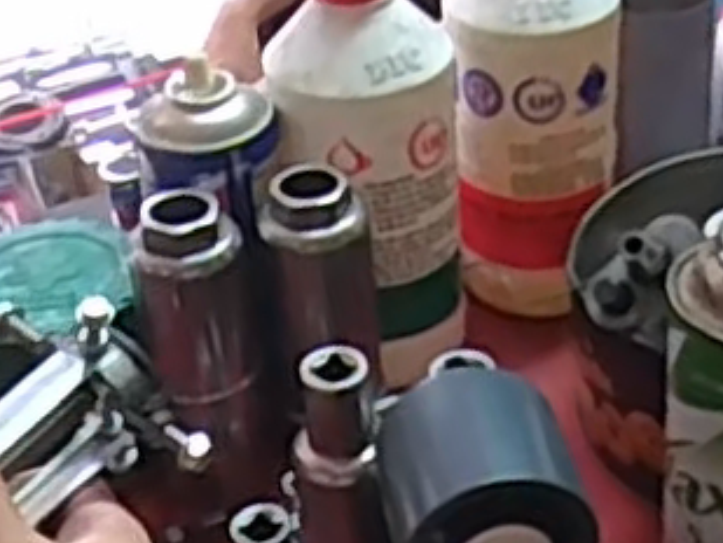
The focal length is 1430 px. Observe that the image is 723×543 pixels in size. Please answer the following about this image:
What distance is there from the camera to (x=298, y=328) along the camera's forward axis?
25.37 inches

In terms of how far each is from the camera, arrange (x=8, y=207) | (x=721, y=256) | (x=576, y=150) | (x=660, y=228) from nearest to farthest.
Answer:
1. (x=721, y=256)
2. (x=660, y=228)
3. (x=576, y=150)
4. (x=8, y=207)

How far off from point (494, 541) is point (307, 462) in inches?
5.10

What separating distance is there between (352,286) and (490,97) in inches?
5.28

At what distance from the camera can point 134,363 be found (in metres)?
0.540

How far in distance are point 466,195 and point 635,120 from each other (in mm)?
97

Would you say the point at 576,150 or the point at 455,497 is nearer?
the point at 455,497

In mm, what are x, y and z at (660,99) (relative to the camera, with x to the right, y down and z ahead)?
(158, -91, 749)

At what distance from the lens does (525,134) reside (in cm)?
71.1

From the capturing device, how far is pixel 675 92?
75.5 centimetres

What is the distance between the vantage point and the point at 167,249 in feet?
1.999

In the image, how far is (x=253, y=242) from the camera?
625mm

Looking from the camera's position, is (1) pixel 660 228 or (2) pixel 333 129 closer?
(1) pixel 660 228

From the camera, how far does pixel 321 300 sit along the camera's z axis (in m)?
0.637

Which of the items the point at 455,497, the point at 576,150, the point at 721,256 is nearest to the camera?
the point at 455,497

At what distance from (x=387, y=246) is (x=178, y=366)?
0.115m

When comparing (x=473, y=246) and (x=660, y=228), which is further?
(x=473, y=246)

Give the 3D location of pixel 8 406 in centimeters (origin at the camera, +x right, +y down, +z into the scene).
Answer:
(-12.7, 4.8, 52.3)

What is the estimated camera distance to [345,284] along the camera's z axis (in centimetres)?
63.8

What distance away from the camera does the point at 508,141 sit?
2.347ft

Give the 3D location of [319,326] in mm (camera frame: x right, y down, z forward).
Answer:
(-19, 24, 644)

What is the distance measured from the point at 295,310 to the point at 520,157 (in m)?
0.153

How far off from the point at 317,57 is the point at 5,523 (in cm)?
26.2
